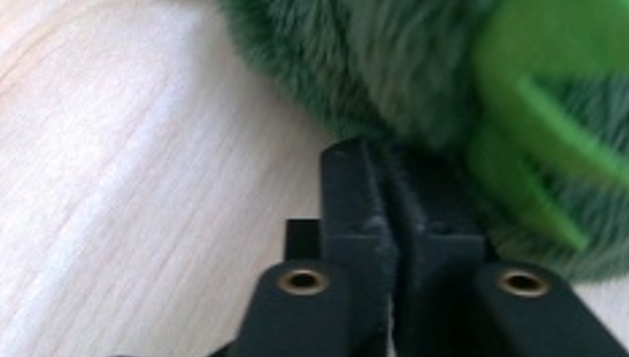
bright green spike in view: YES.
